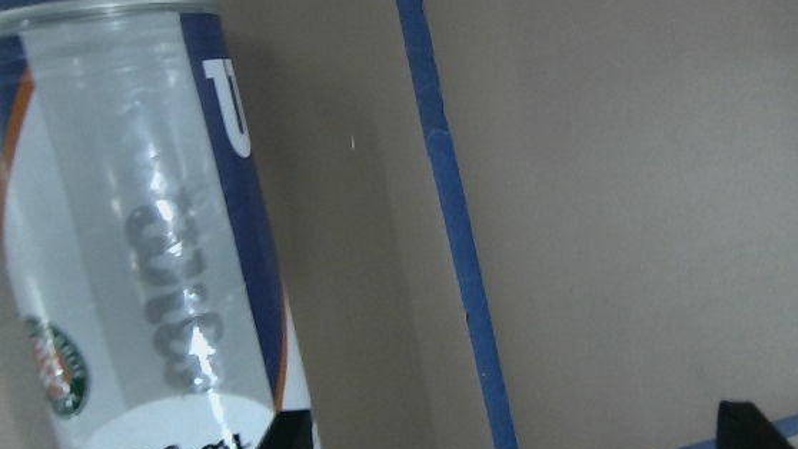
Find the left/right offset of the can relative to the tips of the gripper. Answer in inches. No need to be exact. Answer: Relative to the jaws, the side-to-side position of the can is 4 inches left.
